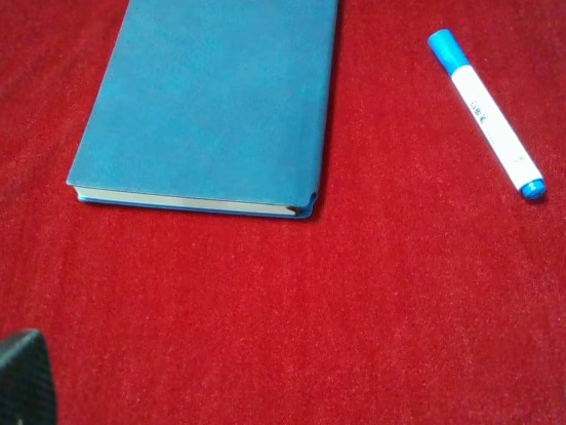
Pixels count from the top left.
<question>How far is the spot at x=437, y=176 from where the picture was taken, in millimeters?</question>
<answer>approx. 397 millimeters</answer>
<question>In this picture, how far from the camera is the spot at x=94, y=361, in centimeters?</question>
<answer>approx. 10.7 centimeters</answer>
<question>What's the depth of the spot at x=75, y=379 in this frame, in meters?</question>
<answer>approx. 0.099 meters</answer>
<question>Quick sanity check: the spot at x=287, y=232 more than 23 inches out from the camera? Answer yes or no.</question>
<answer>no</answer>
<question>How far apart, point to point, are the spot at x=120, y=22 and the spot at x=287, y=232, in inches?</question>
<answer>approx. 8.7 inches</answer>
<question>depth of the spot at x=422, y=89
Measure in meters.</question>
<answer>approx. 0.434 meters</answer>
